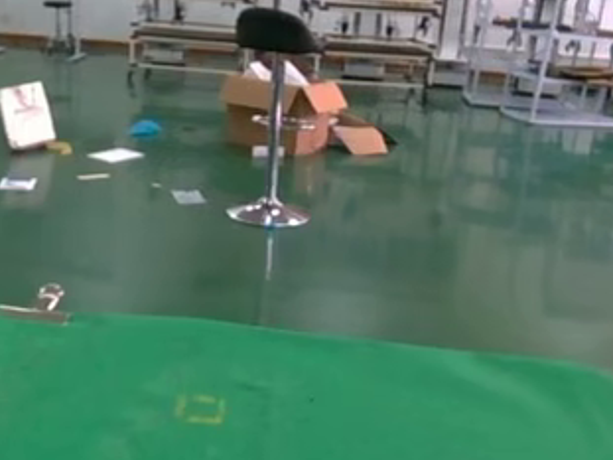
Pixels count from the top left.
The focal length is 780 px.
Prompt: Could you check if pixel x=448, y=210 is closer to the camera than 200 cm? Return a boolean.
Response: False

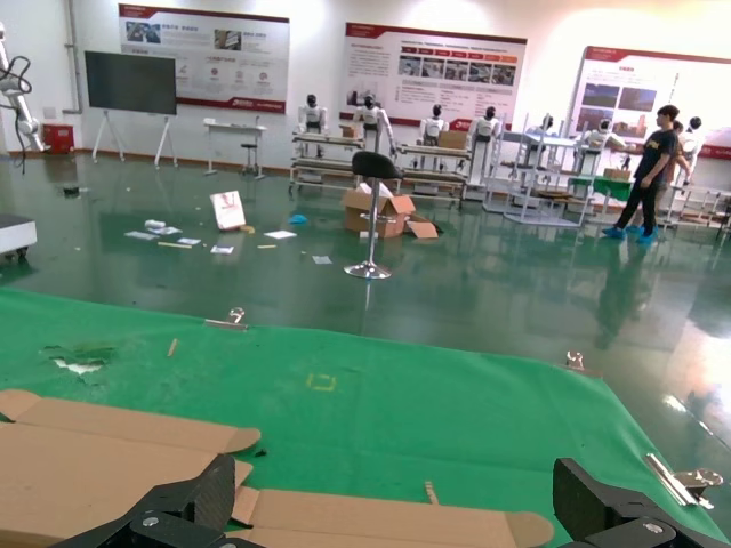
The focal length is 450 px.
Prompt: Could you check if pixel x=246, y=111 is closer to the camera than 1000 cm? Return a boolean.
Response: True

